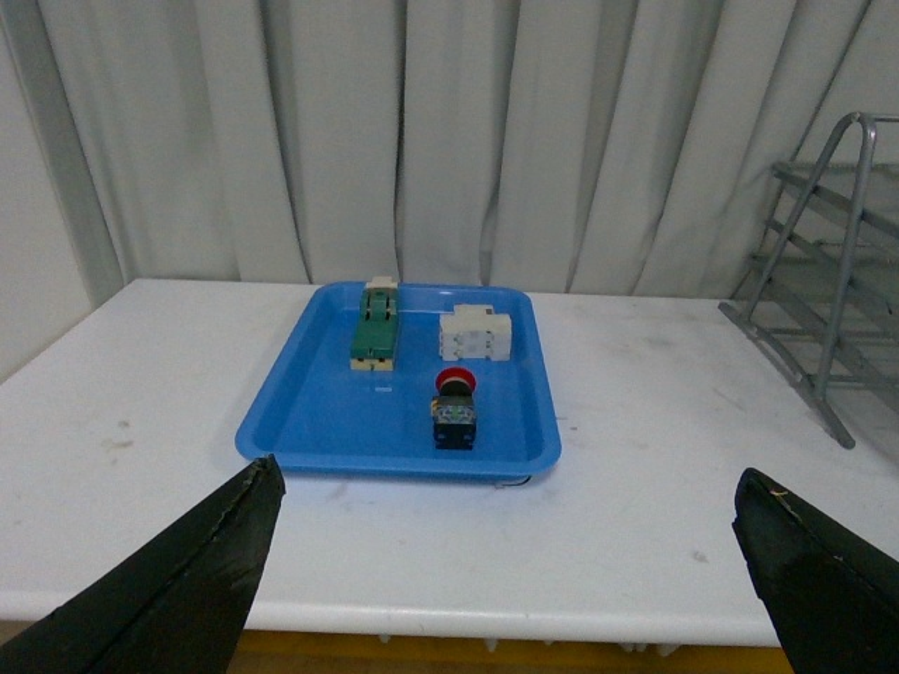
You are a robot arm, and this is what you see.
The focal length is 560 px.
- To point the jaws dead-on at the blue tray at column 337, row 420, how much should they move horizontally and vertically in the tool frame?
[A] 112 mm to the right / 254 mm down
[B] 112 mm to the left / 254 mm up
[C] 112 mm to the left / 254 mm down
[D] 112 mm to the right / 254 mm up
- [C] 112 mm to the left / 254 mm down
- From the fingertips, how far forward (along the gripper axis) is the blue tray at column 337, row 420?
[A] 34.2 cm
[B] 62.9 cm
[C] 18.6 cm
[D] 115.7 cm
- [A] 34.2 cm
